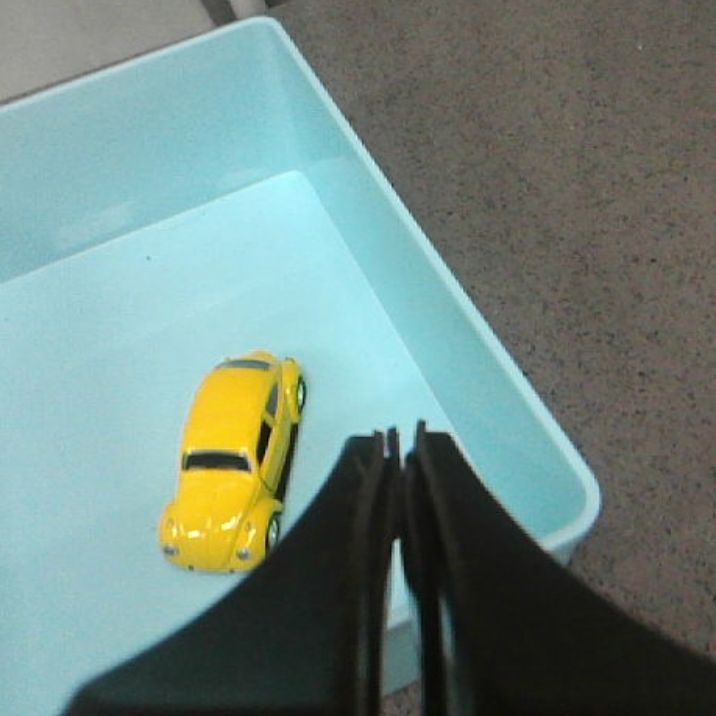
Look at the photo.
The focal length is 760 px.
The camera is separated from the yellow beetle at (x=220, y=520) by 12.3 inches.
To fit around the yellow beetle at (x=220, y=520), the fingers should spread 1.8 inches.
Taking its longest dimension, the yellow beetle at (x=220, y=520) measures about 3.8 inches.
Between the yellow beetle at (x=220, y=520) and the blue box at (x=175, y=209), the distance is 8.5 inches.
